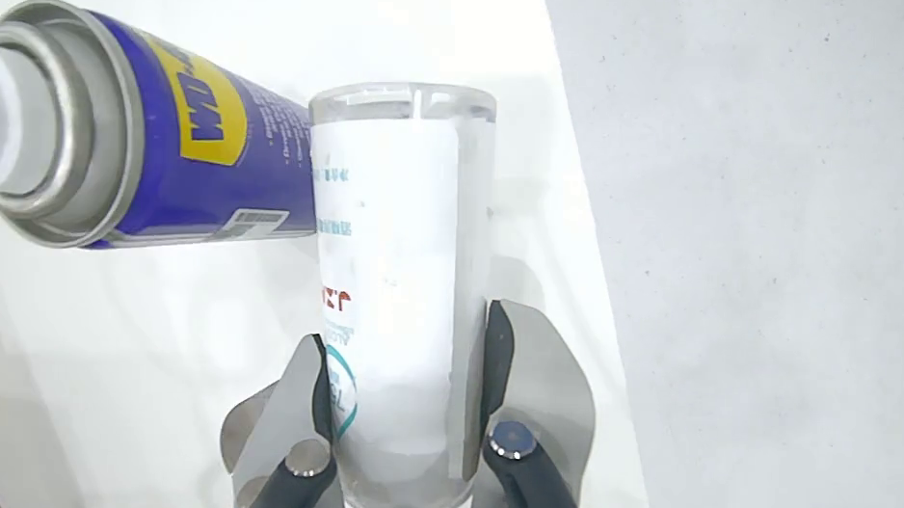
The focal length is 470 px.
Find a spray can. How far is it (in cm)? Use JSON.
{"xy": [94, 132], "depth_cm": 7.5}
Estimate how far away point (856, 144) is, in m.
0.57
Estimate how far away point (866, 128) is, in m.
0.57
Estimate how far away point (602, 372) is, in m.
0.15
